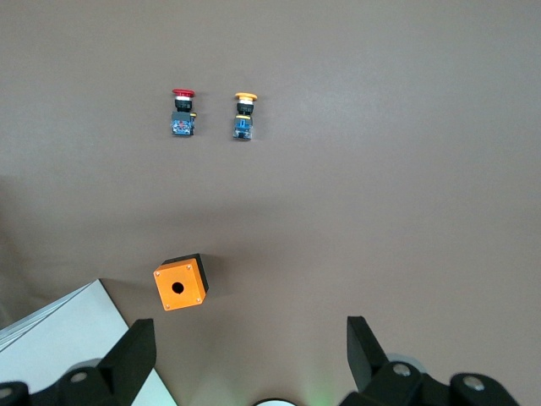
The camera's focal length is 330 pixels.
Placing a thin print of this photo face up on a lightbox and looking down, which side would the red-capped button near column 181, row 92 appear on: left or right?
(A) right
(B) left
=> B
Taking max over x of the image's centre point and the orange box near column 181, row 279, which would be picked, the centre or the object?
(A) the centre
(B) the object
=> A
